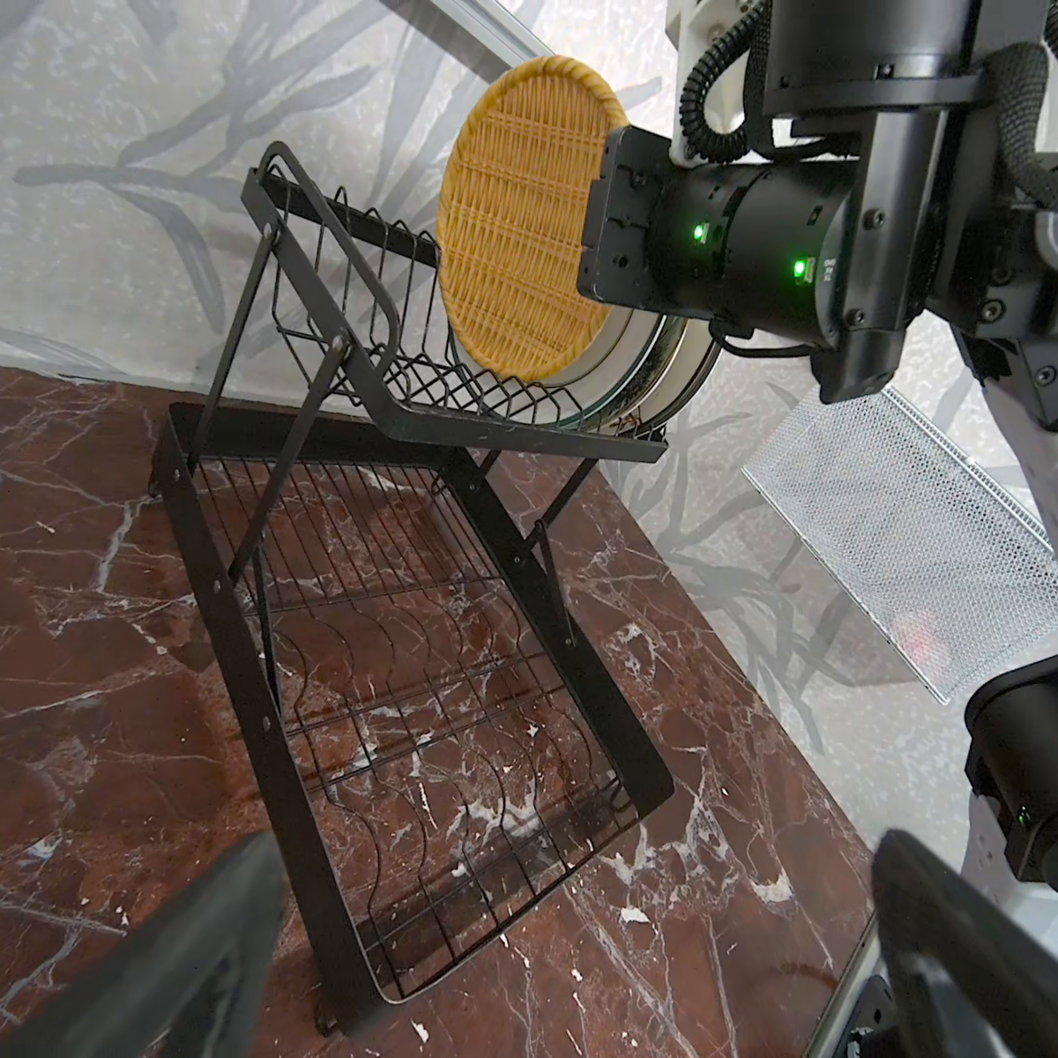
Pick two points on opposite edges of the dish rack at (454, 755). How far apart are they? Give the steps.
Actual size ~ 44.8 cm
Opposite edges: (326, 197), (540, 899)
Size in pixels = sqrt((540 - 326)**2 + (899 - 197)**2) = 734 px
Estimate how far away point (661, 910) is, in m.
0.491
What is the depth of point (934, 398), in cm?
73.7
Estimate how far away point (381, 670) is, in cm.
48.3
